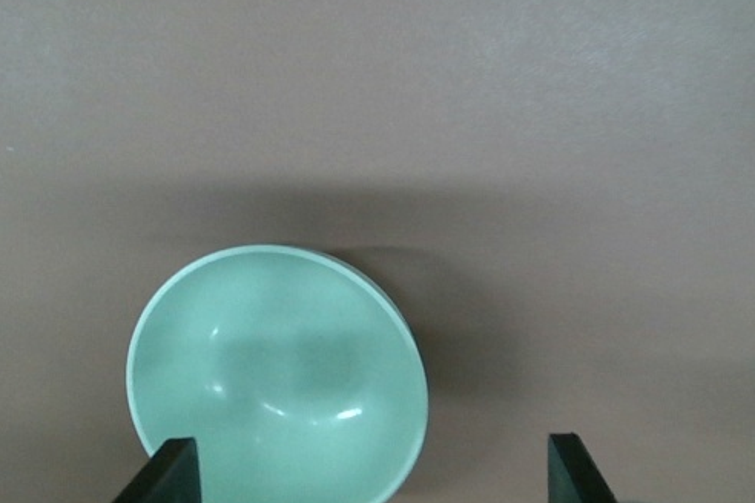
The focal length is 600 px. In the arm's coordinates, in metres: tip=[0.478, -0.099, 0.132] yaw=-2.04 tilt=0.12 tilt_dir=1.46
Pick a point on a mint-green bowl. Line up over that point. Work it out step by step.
Mint-green bowl: pixel (269, 355)
Spot straight below the gripper: (412, 333)
Offset right in the image ≈ -0.079 m
Offset up in the image ≈ -0.028 m
Image right, in the arm's axes = (cos(yaw), sin(yaw)) = (cos(-2.04), sin(-2.04)) = (-0.452, -0.892)
Image up, in the arm's axes = (-sin(yaw), cos(yaw)) = (0.892, -0.452)
Move = offset right × image right + offset up × image up = -0.079 × (-0.452, -0.892) + (-0.028) × (0.892, -0.452) = (0.011, 0.083) m
Target = tip + move = (0.478, -0.099) + (0.011, 0.083) = (0.489, -0.016) m
Distance to move = √(0.011² + 0.083²) = 0.084 m
Already lined up (within 0.02 m)? 0.084 ≥ 0.02, so no
